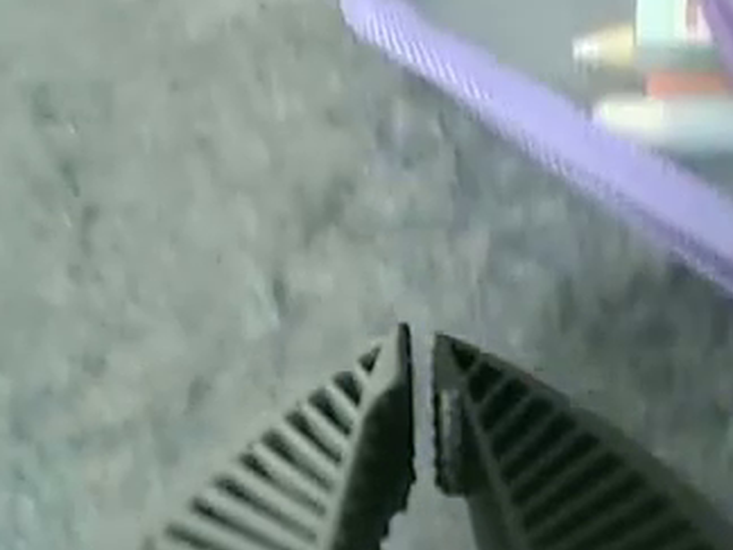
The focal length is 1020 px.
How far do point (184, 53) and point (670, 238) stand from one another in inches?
4.85

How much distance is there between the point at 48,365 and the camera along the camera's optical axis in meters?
0.223

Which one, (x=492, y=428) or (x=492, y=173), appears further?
(x=492, y=173)

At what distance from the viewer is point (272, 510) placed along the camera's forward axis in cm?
10.0

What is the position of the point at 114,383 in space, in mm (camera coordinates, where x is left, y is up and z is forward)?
(51, -22, 219)

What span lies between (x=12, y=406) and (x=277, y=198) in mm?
67

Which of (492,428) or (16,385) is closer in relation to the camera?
(492,428)

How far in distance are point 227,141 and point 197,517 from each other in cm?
14.8

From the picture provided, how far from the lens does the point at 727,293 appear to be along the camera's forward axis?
20.0 centimetres

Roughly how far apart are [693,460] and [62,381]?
0.418 feet

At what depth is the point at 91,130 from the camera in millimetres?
244

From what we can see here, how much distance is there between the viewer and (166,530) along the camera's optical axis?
0.320 feet

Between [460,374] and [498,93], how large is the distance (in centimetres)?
11.6

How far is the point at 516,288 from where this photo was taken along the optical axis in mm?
209

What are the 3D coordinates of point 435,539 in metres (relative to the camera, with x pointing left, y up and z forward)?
(-0.013, -0.049, 0.194)

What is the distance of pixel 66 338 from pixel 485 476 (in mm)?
140

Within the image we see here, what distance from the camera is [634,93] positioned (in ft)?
0.726

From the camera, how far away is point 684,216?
0.199 meters

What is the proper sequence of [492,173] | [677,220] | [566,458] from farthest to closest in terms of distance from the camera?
[492,173] → [677,220] → [566,458]

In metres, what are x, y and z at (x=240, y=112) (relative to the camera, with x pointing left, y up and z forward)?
(0.029, 0.038, 0.239)

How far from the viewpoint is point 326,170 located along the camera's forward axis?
0.228m

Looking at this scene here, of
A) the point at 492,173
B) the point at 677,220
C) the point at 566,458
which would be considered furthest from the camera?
the point at 492,173

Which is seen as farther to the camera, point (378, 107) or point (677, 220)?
point (378, 107)
